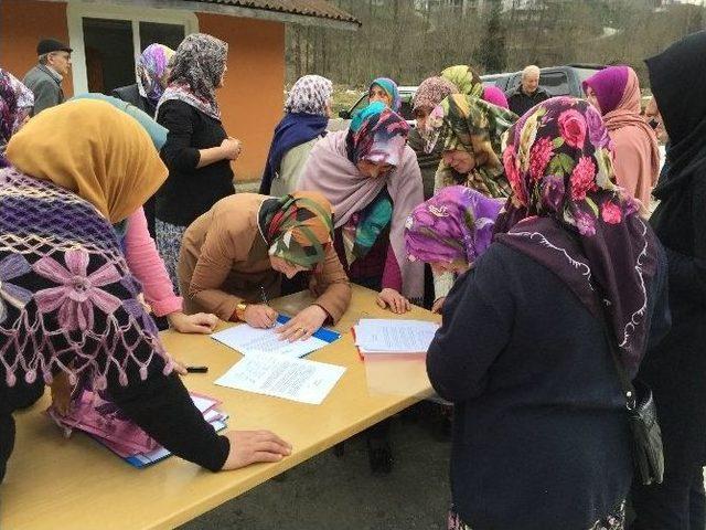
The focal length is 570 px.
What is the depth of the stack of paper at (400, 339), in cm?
189.8
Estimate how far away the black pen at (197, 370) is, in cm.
162.6
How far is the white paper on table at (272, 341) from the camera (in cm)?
182.4
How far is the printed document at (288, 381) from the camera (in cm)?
159.9
